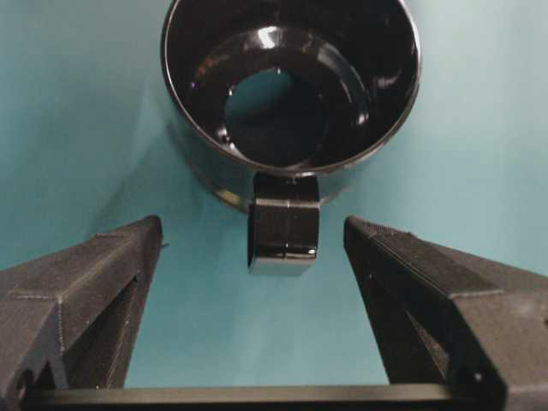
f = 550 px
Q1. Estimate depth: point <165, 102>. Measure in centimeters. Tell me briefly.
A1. Point <165, 102> lies at roughly 21.3 centimeters from the camera.

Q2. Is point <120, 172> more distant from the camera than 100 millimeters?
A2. Yes.

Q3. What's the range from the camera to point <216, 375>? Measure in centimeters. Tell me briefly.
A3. Looking through the camera, point <216, 375> is about 18.7 centimeters away.

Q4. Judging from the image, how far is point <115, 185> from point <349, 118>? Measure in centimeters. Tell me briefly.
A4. Point <115, 185> and point <349, 118> sit about 9.1 centimeters from each other.

